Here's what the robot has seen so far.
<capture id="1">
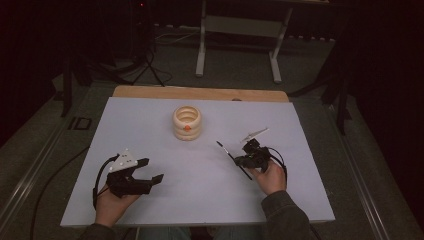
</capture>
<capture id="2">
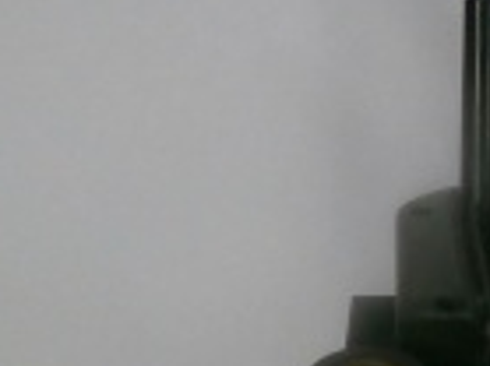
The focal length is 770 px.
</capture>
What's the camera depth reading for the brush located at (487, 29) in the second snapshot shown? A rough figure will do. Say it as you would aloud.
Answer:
nine centimetres
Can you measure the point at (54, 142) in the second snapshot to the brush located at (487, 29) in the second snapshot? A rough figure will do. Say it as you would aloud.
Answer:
eleven centimetres
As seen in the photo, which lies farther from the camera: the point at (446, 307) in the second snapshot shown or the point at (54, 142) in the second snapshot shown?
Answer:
the point at (54, 142) in the second snapshot shown
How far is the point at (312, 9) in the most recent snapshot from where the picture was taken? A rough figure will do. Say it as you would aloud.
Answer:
seventeen centimetres
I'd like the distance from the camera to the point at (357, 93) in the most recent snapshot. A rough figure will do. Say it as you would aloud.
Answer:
sixteen centimetres
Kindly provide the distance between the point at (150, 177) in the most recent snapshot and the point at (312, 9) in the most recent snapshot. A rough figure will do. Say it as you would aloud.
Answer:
five centimetres
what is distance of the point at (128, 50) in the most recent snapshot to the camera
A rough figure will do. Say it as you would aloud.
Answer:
eighteen centimetres
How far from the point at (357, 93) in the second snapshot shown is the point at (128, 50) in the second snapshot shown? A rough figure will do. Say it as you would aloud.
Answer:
five centimetres
